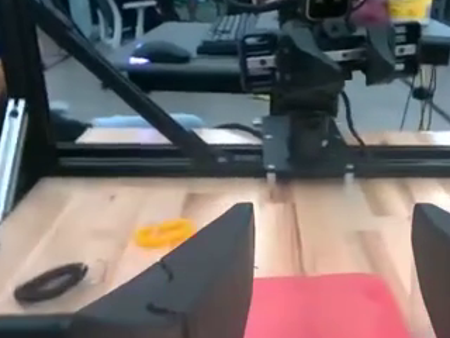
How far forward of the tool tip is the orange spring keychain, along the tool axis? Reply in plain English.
The approach depth from the fingertips to the orange spring keychain is about 0.324m.
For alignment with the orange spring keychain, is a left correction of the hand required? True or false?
true
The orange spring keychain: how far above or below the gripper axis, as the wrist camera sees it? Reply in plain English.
In the wrist view, the vertical jog that puts the tool tip in line with the orange spring keychain is 0.203m down.
